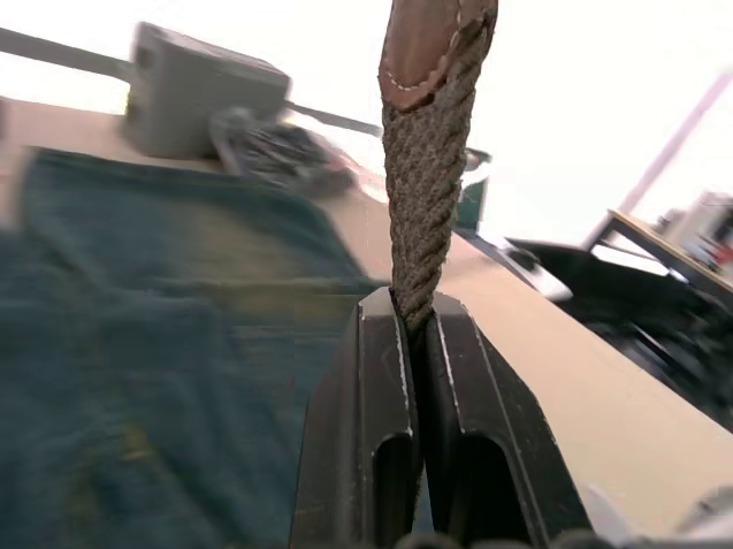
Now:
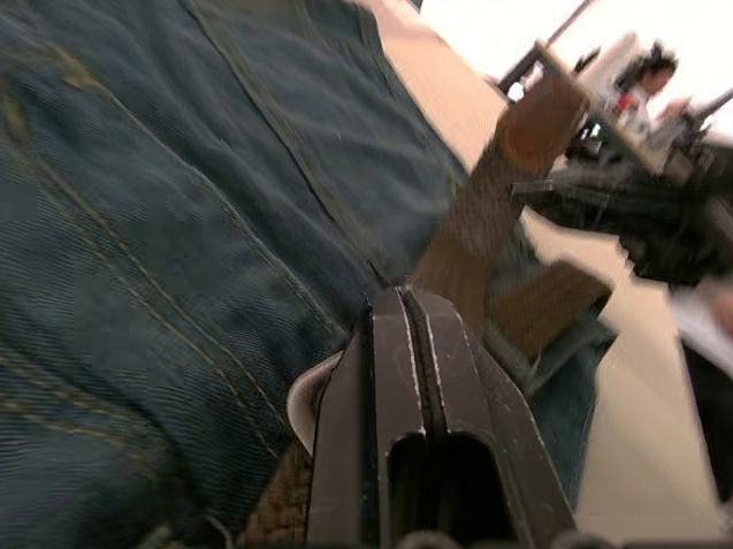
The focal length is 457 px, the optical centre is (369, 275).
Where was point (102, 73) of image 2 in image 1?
[156, 444]
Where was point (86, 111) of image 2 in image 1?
[135, 488]
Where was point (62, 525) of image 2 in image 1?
on the gripper
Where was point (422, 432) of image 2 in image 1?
on the gripper
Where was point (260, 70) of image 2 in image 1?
[288, 385]
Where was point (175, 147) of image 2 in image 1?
[196, 502]
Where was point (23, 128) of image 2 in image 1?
[89, 520]
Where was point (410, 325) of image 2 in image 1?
on the gripper
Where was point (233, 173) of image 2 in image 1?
[238, 515]
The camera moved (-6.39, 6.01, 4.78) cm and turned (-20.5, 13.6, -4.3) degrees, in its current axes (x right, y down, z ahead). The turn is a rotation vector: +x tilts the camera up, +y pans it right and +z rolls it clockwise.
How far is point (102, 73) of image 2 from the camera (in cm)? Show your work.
In image 1: (156, 444)
Lens distortion: small
With the camera's turn undone = (156, 444) rotated by (20.5, -13.6, 4.3) degrees = (16, 263)
Disparity in y = 263 - 73 = 190 px
Pixels from centre = 263 - 275 = -12 px
Depth = (focal length * move down - pixels from centre * move ahead) / disparity = (457 * 6.01 - (-12) * 4.78) / 190 = (2746.57 - (-57.36)) / 190 = 2803.93 / 190 = 14.8 cm
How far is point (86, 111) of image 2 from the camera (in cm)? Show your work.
In image 1: (135, 488)
Lens distortion: small
With the camera's turn undone = (135, 488) rotated by (20.5, -13.6, 4.3) degrees = (-3, 306)
Disparity in y = 306 - 111 = 195 px
Pixels from centre = 306 - 275 = 31 px
Depth = (focal length * move down - pixels from centre * move ahead) / disparity = (457 * 6.01 - 31 * 4.78) / 195 = (2746.57 - 148.18) / 195 = 2598.39 / 195 = 13.3 cm
